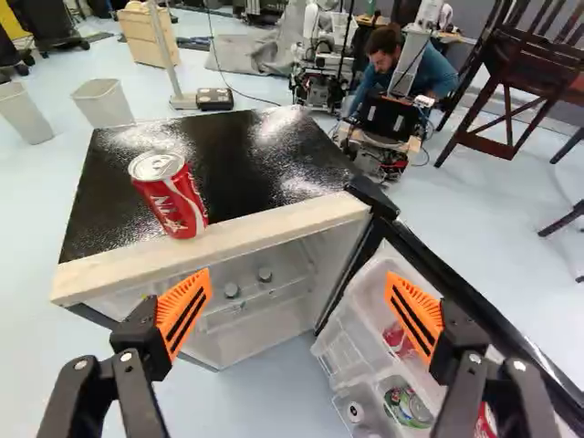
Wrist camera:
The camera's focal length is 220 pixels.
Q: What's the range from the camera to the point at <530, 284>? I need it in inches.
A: I'd estimate 47.8in.
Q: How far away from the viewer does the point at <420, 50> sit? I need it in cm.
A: Roughly 117.5cm from the viewpoint.
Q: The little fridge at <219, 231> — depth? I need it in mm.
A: The depth is 317mm.
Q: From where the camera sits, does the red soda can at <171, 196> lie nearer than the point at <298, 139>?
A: Yes.
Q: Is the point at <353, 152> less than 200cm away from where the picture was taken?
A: Yes.
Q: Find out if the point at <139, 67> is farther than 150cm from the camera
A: Yes.
